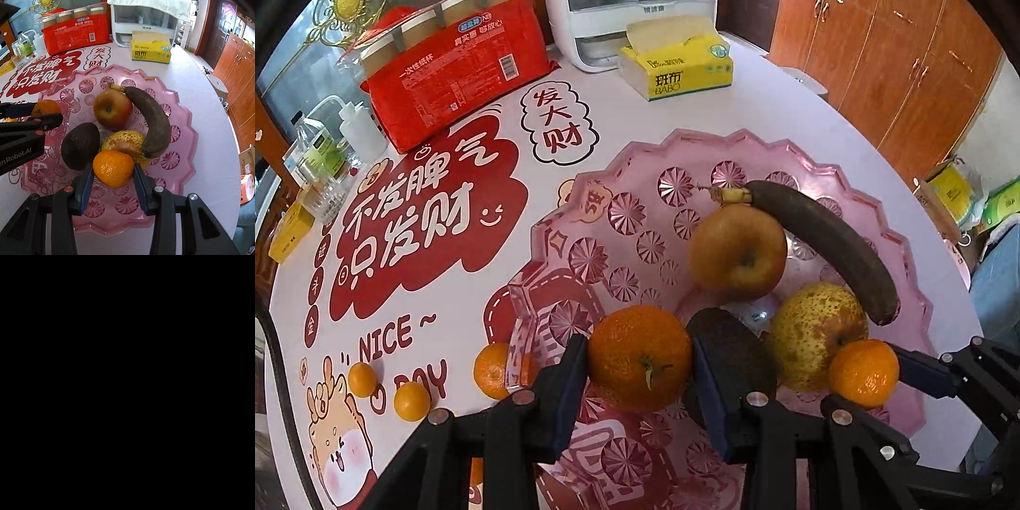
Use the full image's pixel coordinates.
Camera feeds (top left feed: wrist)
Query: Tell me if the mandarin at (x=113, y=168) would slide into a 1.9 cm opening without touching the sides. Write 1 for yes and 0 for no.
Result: 0
